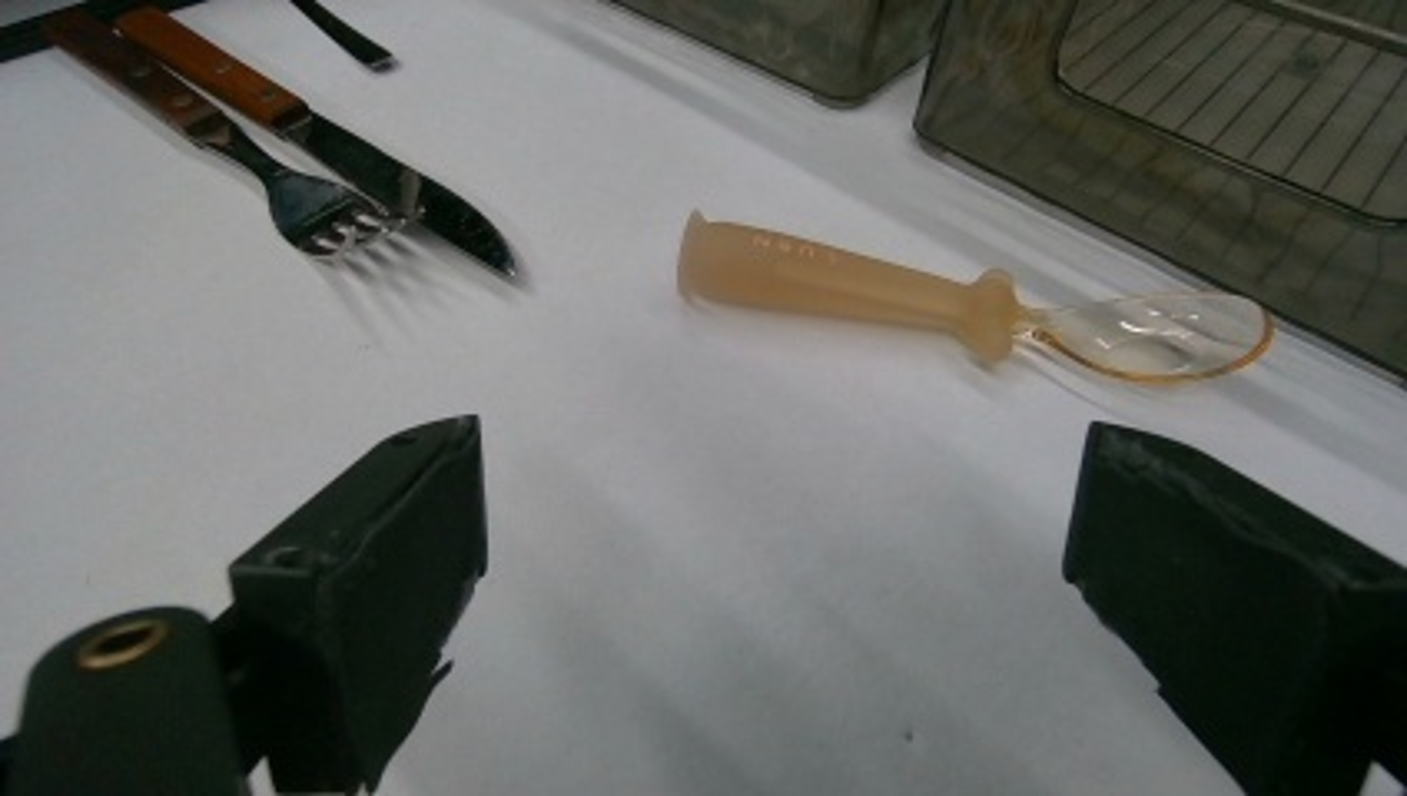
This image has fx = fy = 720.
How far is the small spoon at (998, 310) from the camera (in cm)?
16.1
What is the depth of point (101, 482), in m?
0.150
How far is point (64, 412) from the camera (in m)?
0.161
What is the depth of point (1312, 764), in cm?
6.2
